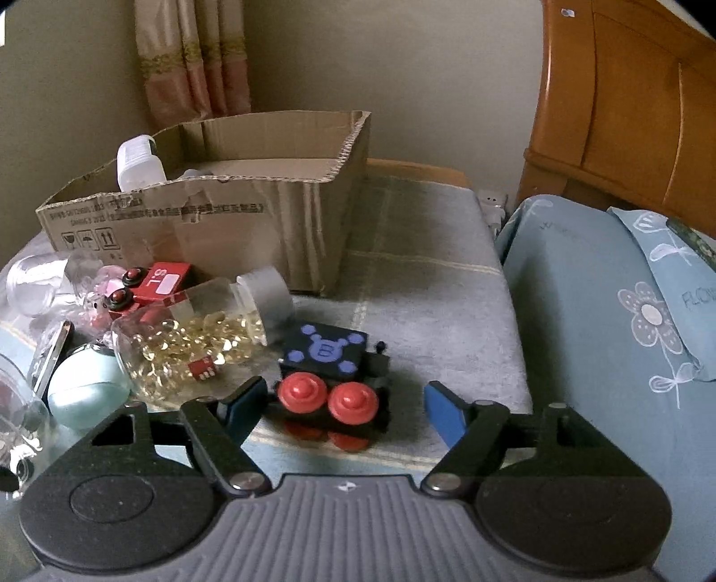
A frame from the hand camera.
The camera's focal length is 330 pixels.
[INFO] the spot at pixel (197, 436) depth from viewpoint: 7.2 centimetres
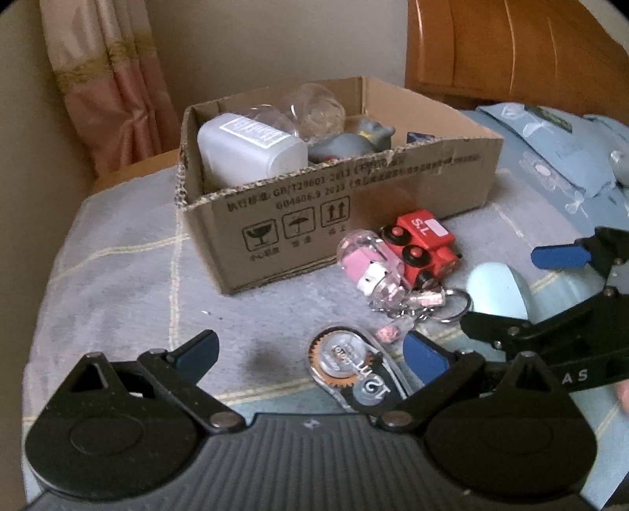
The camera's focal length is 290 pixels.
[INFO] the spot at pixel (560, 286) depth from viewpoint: 18.1 centimetres
